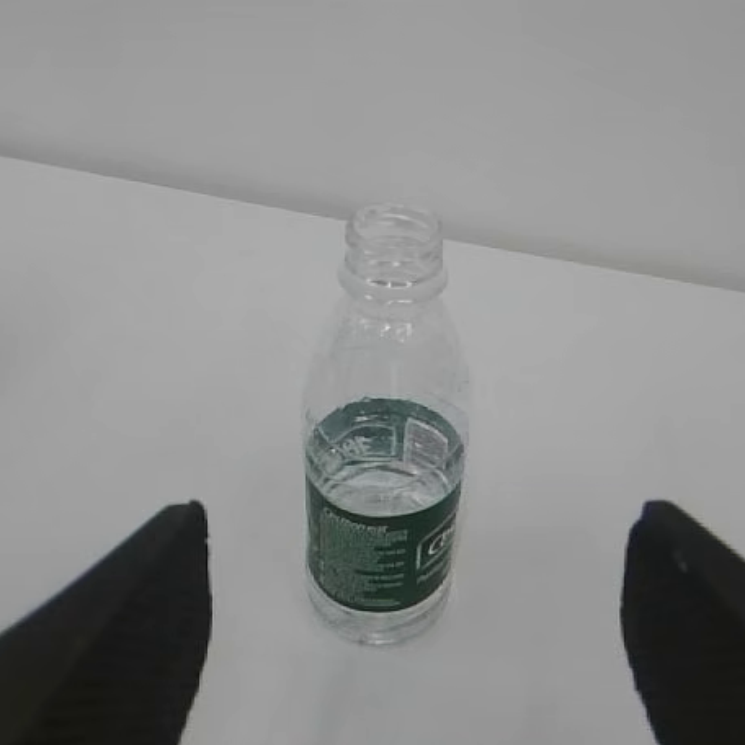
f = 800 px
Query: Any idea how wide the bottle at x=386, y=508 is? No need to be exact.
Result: 0.06 m.
